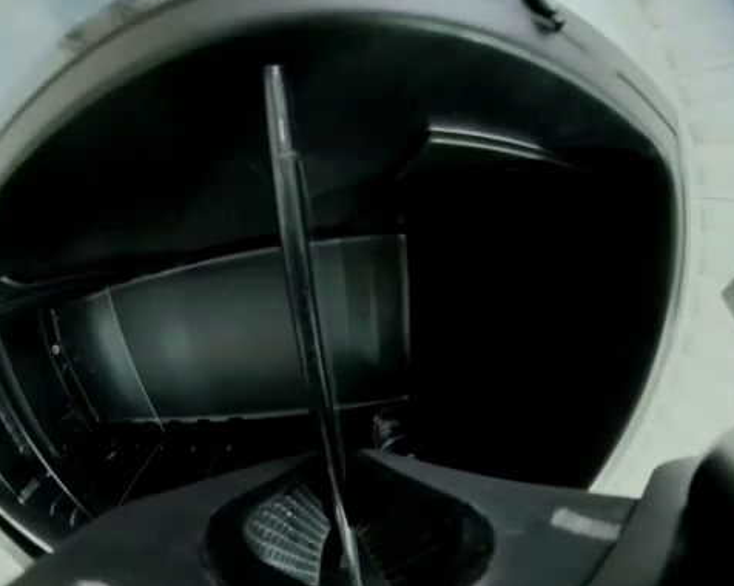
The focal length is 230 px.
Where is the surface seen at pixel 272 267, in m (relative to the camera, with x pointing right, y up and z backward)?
(-0.125, 0.036, -0.295)

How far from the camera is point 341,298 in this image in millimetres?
311

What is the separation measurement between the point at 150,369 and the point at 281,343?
24.5 cm

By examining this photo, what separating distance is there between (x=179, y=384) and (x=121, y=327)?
141 mm

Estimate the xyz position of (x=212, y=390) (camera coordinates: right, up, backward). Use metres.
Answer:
(-0.254, -0.156, -0.307)

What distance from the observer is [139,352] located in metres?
0.27

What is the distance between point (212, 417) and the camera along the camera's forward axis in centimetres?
31.5

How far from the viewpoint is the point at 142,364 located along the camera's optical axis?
0.892ft

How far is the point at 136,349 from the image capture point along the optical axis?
26.6 centimetres

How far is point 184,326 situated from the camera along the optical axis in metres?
0.28

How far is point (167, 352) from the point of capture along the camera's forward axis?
11.07 inches

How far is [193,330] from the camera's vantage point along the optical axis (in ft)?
0.94

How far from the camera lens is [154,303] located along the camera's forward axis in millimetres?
267

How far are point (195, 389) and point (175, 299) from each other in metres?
0.15

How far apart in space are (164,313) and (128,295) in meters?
0.07

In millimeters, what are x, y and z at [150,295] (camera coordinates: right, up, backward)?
(-320, 9, -263)
